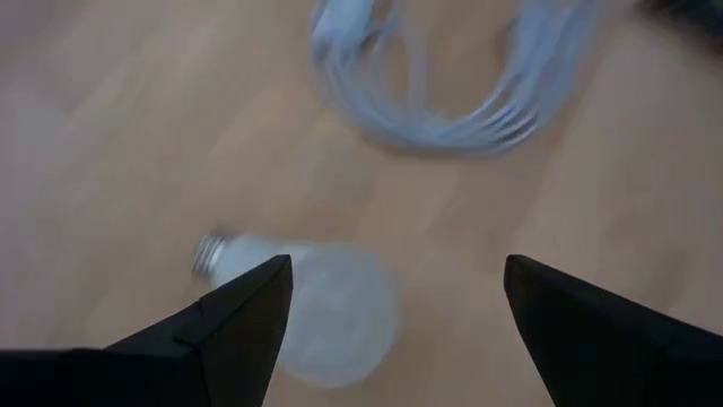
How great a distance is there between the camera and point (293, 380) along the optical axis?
187 mm

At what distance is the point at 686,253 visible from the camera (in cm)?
21.0

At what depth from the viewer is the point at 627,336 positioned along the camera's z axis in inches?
2.48

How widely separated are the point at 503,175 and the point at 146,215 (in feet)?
0.683

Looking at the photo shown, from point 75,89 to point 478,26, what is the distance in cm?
26.1

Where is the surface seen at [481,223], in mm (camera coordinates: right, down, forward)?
(68, 11, 211)

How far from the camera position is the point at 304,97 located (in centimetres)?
22.7

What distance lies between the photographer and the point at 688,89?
238mm

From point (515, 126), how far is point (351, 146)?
0.329ft

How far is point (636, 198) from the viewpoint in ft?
0.714

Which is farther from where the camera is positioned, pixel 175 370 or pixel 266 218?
pixel 266 218

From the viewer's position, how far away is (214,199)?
0.687ft

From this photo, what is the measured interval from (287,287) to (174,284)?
0.423ft

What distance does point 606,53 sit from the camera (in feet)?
0.797

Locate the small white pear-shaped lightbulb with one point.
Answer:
(307, 308)

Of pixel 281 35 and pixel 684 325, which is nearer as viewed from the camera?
pixel 684 325

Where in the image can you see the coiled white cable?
[452,135]

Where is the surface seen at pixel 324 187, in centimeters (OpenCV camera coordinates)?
(-2.3, -1.0, 21.3)
